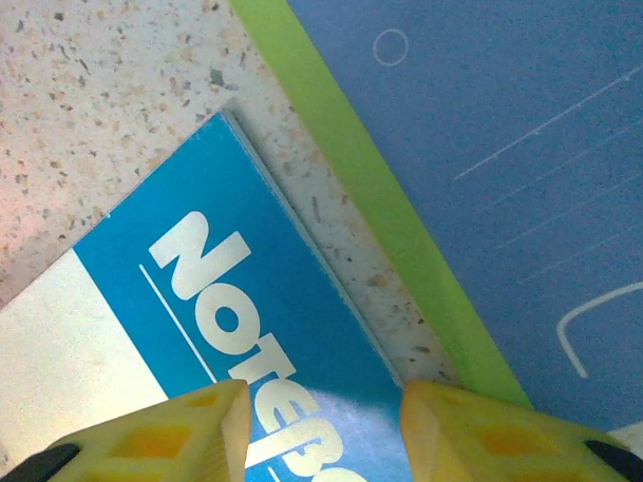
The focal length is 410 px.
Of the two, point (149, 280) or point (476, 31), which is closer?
point (476, 31)

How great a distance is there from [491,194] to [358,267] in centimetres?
3.1

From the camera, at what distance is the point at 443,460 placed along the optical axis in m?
0.066

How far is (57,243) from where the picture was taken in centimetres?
11.9

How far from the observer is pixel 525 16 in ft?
0.233

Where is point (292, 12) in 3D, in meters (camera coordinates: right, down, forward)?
(-0.006, -0.046, 0.082)

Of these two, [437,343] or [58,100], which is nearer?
[437,343]

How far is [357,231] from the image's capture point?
8.9cm

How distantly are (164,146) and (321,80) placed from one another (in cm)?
4.3

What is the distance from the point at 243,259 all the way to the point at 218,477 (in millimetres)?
46

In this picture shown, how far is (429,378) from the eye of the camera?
9.0cm

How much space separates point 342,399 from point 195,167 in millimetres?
65

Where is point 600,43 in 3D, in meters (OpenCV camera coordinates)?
(0.046, -0.033, 0.068)

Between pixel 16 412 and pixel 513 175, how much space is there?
17.0 cm

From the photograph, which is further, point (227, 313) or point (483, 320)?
point (227, 313)

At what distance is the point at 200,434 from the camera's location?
66mm

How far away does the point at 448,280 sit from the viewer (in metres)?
0.081

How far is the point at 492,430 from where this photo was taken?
7.0 cm

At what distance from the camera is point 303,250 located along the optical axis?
9.2 cm

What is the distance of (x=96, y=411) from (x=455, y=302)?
11.4 cm

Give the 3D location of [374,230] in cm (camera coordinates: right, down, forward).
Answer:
(1.1, -0.2, 8.5)

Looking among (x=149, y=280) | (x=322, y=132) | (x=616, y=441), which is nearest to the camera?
(x=616, y=441)

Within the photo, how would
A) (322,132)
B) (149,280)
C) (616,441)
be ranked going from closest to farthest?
1. (616,441)
2. (322,132)
3. (149,280)
